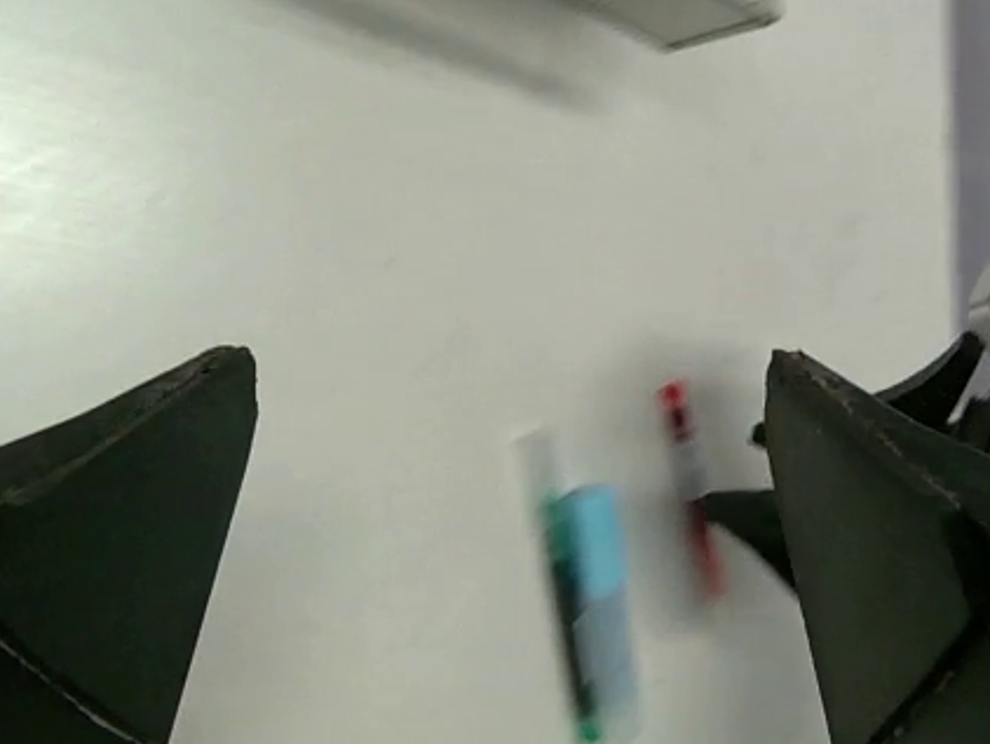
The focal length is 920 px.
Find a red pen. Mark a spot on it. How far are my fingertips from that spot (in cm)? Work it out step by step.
Where the fingertips would meet: pixel (505, 371), depth: about 14.9 cm
Red pen: pixel (688, 468), depth: about 46.4 cm
Forward = object depth - fingertip depth = 46.4 - 14.9 = 31.5 cm
Right of the fingertips: about 8.1 cm
Down from the fingertips: about 8.4 cm
Total distance = sqrt(forward^2 + right^2 + down^2) = sqrt(31.5^2 + 8.1^2 + 8.4^2) = 33.6 cm
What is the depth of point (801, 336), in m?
0.55
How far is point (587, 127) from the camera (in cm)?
43.3
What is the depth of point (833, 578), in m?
0.11
